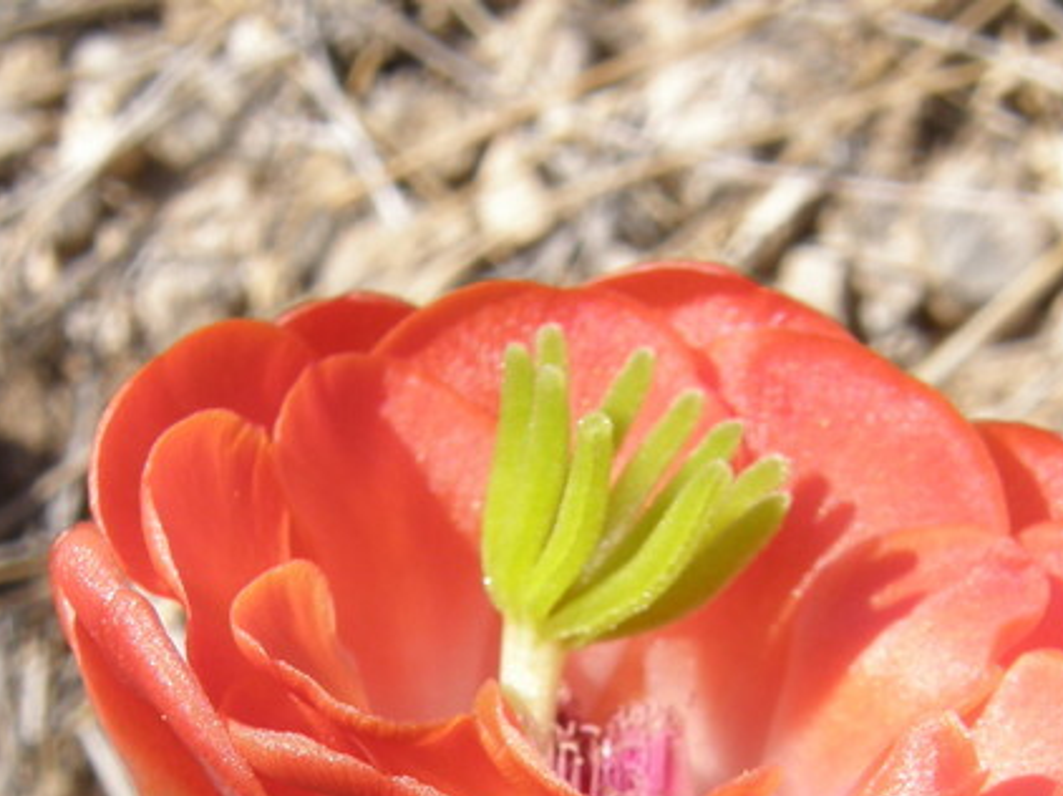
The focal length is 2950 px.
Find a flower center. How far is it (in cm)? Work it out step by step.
Pixel: (608, 520)
Endpoints: (517, 706), (648, 353)
Apparent span = sqrt((648 - 517)**2 + (706 - 353)**2) = 377 px
Actual span ~ 1.5 cm
Distance from the camera = focal length * actual span / apparent span = 2950 * 1.5 / 377 = 11.7 cm
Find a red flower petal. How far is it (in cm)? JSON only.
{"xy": [167, 724], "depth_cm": 10.9}
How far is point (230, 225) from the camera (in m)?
0.21
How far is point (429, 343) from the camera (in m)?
0.12
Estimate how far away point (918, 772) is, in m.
0.11
